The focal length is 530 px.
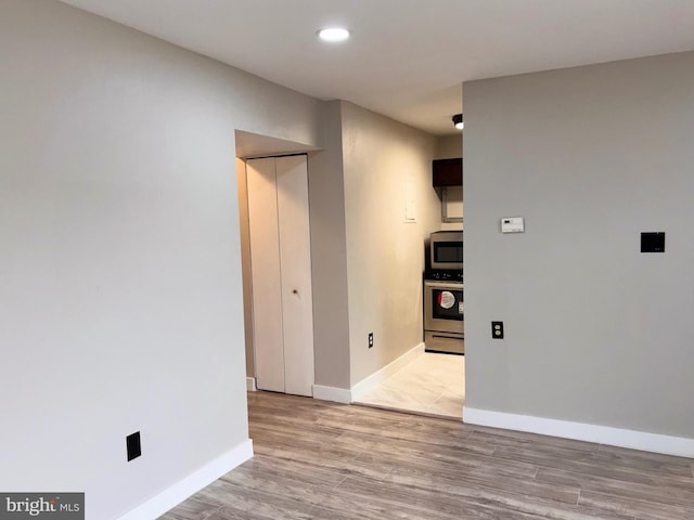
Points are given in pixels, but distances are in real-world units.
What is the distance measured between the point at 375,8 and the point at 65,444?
2.21 m

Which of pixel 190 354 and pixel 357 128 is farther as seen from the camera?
pixel 357 128

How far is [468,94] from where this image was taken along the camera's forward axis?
349 centimetres

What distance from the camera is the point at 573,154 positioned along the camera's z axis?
3264mm

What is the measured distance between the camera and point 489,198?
349 cm

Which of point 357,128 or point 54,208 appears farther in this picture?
point 357,128

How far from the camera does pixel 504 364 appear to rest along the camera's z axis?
3525mm

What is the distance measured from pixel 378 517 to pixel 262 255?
240 cm

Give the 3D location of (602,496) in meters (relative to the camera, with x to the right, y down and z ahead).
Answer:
(1.28, 1.19, 2.64)

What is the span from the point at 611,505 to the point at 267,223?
2999 mm

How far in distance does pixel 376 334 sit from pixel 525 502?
6.78 feet

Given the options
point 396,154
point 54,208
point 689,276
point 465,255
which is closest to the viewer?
point 54,208

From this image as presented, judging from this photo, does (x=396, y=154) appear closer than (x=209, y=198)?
No

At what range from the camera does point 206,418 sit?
2889 mm

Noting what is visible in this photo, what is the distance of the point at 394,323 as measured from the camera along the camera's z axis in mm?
4820

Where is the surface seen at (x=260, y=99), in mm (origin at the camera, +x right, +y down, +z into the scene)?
(-539, -1006, 3281)

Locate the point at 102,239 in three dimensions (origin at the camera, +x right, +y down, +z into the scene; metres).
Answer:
(-1.06, -0.09, 2.29)

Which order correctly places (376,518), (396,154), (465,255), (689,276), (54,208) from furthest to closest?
(396,154) > (465,255) > (689,276) > (376,518) > (54,208)

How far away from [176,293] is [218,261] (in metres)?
0.36

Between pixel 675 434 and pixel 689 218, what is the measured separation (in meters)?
1.28

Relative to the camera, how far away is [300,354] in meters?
4.25

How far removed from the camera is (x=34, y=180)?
201 centimetres

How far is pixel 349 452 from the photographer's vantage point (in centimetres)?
323
